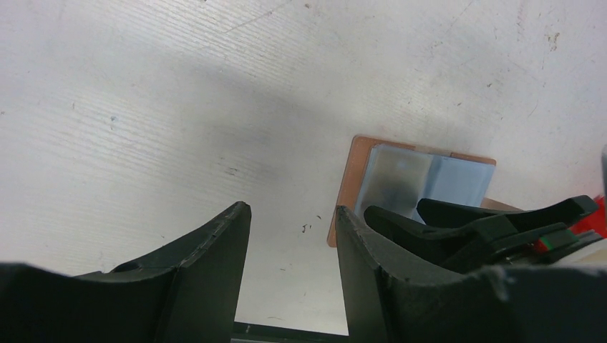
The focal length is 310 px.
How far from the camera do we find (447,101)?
0.893ft

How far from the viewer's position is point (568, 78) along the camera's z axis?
0.988 ft

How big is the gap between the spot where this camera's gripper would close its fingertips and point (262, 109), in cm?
10.7

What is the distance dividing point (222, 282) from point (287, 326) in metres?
0.235

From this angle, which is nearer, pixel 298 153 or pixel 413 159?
pixel 298 153

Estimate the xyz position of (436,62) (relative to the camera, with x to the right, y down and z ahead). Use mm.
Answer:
(113, -94, 257)

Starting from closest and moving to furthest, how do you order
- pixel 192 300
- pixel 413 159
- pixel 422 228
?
1. pixel 192 300
2. pixel 422 228
3. pixel 413 159

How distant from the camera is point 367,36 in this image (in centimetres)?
23.4

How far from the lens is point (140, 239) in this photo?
0.778 ft

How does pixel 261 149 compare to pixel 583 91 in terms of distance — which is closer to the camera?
pixel 261 149

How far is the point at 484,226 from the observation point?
5.87 inches

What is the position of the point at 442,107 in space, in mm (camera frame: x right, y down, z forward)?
(124, -60, 273)

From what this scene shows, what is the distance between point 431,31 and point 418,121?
2.86 inches

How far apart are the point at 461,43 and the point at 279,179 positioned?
7.48 inches

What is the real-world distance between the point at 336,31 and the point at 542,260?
0.189 meters

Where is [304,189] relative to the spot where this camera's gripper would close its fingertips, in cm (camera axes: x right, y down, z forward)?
(0.7, -0.5, 11.2)

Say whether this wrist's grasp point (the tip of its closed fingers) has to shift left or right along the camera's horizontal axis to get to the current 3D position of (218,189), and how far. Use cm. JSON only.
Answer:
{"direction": "left", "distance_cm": 6.0}

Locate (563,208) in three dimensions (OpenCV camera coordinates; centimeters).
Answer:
(15.4, 1.9, 18.0)

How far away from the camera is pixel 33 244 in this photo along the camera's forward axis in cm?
21.7

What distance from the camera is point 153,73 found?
0.666ft

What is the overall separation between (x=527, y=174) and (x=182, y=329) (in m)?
0.375

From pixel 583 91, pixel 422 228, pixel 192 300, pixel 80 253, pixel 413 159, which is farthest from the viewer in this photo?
pixel 583 91

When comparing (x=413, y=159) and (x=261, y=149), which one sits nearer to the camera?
(x=261, y=149)

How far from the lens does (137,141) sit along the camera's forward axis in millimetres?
214

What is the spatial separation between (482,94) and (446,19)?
0.078 m

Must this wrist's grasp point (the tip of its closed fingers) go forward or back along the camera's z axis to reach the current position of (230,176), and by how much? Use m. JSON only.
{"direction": "forward", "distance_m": 0.091}

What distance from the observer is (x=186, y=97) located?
0.700ft
